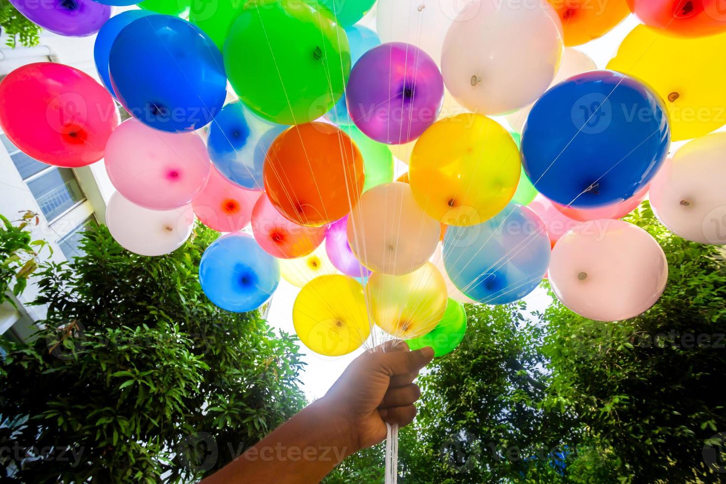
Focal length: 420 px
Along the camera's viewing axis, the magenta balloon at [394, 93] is 0.904 metres out.
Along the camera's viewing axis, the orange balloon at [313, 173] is 0.915 metres out.
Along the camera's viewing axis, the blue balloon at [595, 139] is 0.789 metres out.
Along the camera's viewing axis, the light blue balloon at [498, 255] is 1.023 metres out.
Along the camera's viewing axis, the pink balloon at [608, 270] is 1.005 metres out.
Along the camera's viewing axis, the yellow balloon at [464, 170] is 0.882 metres out.
